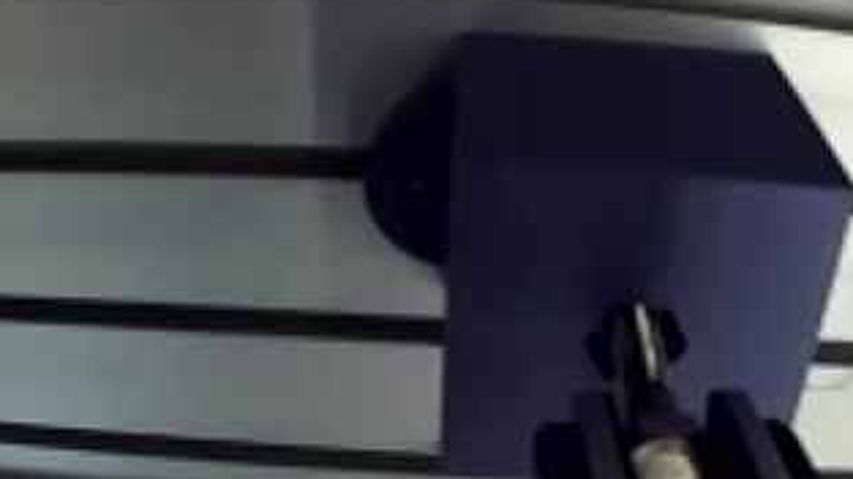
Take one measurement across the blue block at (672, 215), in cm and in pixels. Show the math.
Physical size ~ 7.7 cm
Endpoints: (440, 266), (845, 179)
Size in pixels = sqrt((845 - 440)**2 + (266 - 179)**2) = 414 px
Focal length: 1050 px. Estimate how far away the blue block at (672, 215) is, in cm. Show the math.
Depth = focal length * physical size / size in pixels = 1050 * 7.7 / 414 = 19.5 cm
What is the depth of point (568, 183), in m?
0.183
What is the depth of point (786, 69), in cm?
23.9
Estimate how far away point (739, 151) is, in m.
0.191
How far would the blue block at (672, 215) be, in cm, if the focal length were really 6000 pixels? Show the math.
Depth = focal length * physical size / size in pixels = 6000 * 7.7 / 414 = 111.6 cm
